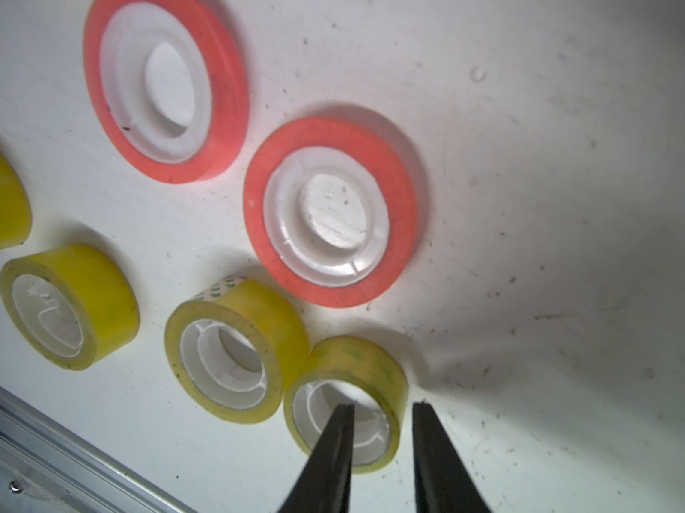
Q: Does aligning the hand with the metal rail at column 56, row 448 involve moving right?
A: No.
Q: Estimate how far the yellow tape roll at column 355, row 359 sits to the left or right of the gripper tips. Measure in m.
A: For the yellow tape roll at column 355, row 359: 0.008 m to the left.
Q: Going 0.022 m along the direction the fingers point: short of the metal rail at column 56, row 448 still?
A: Yes.
